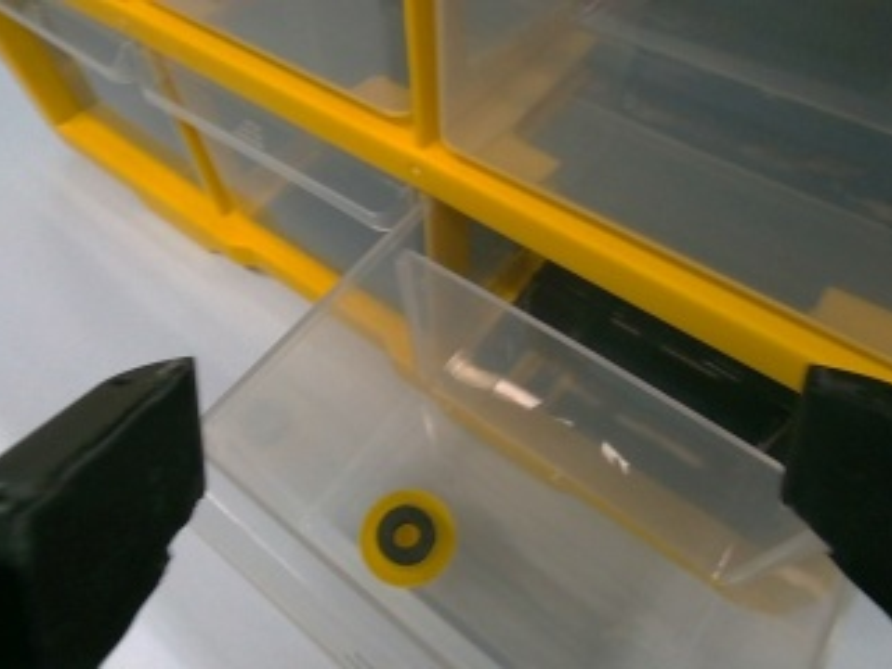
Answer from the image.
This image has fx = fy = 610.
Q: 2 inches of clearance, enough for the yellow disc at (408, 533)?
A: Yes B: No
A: A
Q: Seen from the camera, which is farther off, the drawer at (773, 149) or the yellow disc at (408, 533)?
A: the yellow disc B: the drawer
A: A
